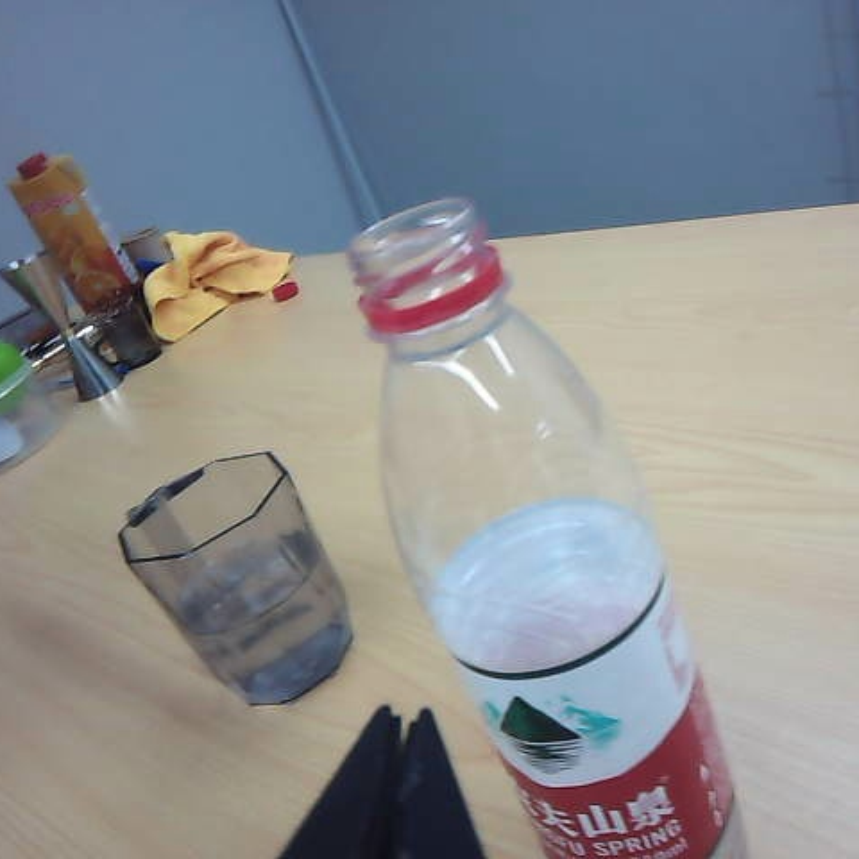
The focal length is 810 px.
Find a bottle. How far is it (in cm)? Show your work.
Position in the image: (512, 484)
Opposite edges: (415, 583), (648, 510)
Span in the image = sqrt((648 - 415)**2 + (583 - 510)**2) = 244 px
True span ~ 5.8 cm
Distance from the camera = focal length * true span / span in the image = 810 * 5.8 / 244 = 19.3 cm
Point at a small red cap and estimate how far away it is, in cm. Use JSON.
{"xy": [34, 165], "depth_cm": 100.6}
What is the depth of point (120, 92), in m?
1.881
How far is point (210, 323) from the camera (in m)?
1.061
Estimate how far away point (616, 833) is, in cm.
21.4
